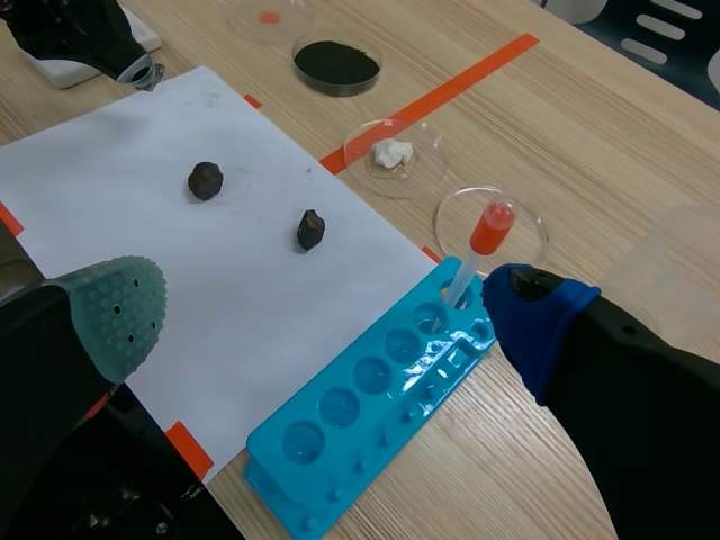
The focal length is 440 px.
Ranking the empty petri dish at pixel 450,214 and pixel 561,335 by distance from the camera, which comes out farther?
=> The empty petri dish at pixel 450,214 sits farther back.
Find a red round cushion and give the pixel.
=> I can't find the red round cushion in this picture.
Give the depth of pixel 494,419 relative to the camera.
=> 27.9 centimetres or so.
